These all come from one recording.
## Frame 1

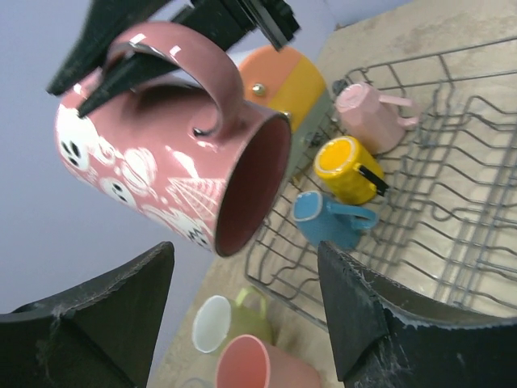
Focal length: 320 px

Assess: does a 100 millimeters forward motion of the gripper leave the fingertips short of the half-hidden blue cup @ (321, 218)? yes
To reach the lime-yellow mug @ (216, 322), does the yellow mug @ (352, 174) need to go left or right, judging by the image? left
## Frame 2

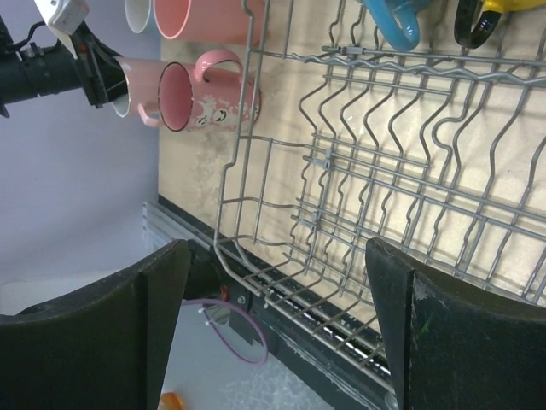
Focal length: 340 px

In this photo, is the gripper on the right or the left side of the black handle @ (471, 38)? left
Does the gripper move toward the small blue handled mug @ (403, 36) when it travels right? yes
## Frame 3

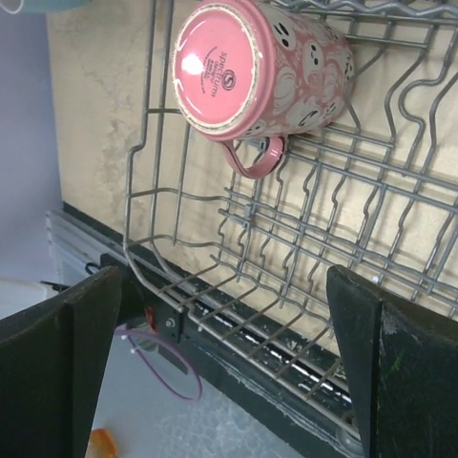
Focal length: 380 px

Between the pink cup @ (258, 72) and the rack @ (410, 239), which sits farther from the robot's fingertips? the rack
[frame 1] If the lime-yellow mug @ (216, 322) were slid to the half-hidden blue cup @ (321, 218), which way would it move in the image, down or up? up
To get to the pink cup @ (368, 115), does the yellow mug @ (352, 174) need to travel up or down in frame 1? up
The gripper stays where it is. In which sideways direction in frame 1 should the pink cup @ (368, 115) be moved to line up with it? left
